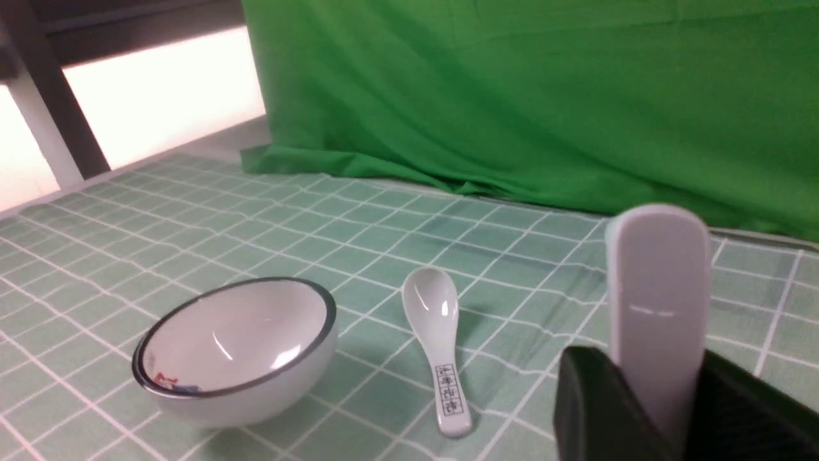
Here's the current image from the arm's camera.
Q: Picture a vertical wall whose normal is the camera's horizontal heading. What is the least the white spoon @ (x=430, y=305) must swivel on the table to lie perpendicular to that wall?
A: About 6°
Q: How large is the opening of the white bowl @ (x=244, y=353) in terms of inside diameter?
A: About 4.1 inches
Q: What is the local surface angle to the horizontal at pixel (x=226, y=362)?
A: About 25°
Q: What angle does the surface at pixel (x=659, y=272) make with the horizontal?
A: About 69°
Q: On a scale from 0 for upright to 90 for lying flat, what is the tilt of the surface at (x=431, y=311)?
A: About 66°
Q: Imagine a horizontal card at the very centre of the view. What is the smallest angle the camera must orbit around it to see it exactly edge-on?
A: About 26°
